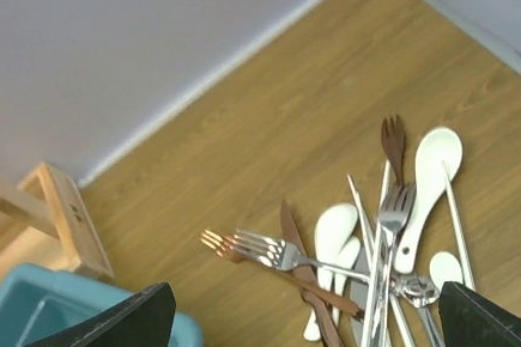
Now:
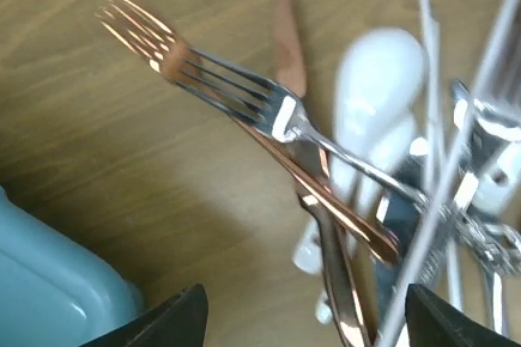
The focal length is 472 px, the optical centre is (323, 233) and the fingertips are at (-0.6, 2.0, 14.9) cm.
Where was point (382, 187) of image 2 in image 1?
[347, 278]
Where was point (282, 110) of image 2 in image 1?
[288, 253]
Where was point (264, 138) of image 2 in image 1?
[281, 271]
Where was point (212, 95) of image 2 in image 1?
[254, 258]
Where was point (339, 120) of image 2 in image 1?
[318, 251]
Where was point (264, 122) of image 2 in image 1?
[280, 262]
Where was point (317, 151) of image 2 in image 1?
[309, 270]
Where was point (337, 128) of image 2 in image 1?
[318, 255]
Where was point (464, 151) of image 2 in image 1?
[382, 241]
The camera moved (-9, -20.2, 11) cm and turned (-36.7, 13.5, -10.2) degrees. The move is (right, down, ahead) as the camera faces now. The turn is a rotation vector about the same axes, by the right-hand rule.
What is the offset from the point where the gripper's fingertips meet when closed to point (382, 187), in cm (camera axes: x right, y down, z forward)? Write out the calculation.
In image 1: (347, 278)
Lens distortion: small
Without the rotation = (347, 278) rotated by (36.7, -13.5, 10.2) degrees = (247, -63)
Disparity in y = -63 - 187 = -250 px
Pixels from centre = -63 - 233 = -296 px
Depth = (focal length * move down - pixels from centre * move ahead) / disparity = (472 * (-20.2) - (-296) * 11) / (-250) = (-9534.4 - (-3256)) / (-250) = -6278.4 / (-250) = 25.1 cm
Right of the camera = (x - centre x) * depth / focal length = (382 - 323) * 25.1 / 472 = 3.1 cm
Down from the camera = (y - centre y) * depth / focal length = (187 - 233) * 25.1 / 472 = -2.4 cm
From the fingertips = (right, down, depth) - fingertips = (3.1, -2.4, 25.1) - (-0.6, 2.0, 14.9) = (3.7, -4.4, 10.2) cm
Between the fingers? no
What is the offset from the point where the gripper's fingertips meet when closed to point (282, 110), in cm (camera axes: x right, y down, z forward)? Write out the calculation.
In image 1: (288, 253)
Lens distortion: small
Without the rotation = (288, 253) rotated by (36.7, -13.5, 10.2) degrees = (176, -119)
Disparity in y = -119 - 110 = -229 px
Pixels from centre = -119 - 233 = -352 px
Depth = (focal length * move down - pixels from centre * move ahead) / disparity = (472 * (-20.2) - (-352) * 11) / (-229) = (-9534.4 - (-3872)) / (-229) = -5662.4 / (-229) = 24.7 cm
Right of the camera = (x - centre x) * depth / focal length = (282 - 323) * 24.7 / 472 = -2.1 cm
Down from the camera = (y - centre y) * depth / focal length = (110 - 233) * 24.7 / 472 = -6.4 cm
From the fingertips = (right, down, depth) - fingertips = (-2.1, -6.4, 24.7) - (-0.6, 2.0, 14.9) = (-1.5, -8.4, 9.8) cm
Between the fingers? no
